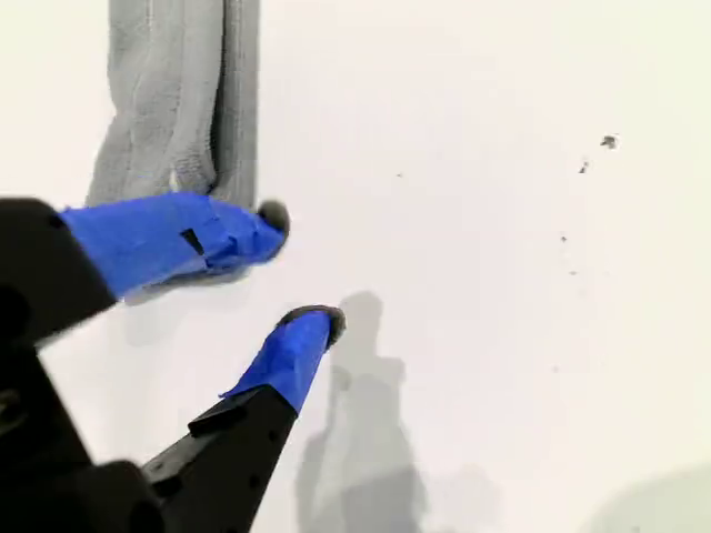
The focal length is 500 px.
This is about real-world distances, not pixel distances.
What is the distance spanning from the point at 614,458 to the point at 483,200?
0.083 m

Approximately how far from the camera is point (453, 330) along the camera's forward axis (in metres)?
0.161

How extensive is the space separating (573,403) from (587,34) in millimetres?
113

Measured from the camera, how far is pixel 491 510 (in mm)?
141

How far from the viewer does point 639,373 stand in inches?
5.08

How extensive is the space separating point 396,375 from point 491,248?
0.172 feet

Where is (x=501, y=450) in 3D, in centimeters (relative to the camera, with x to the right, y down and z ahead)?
(4.1, 5.3, 14.4)

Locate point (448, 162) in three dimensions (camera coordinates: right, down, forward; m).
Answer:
(0.031, -0.036, 0.177)

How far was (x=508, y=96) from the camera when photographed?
0.557ft

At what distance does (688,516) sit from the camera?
0.380 ft

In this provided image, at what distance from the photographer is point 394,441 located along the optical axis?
16.3 centimetres

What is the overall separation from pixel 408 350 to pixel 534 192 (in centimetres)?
6.5

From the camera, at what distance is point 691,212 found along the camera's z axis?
0.131 meters

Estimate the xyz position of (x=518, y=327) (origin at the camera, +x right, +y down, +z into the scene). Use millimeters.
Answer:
(47, 18, 150)

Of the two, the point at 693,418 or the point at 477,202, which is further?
the point at 477,202

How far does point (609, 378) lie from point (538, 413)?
0.021 metres

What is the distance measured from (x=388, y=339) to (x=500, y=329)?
3.9 cm

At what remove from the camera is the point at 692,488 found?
0.117 m

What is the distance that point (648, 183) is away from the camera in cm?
13.9
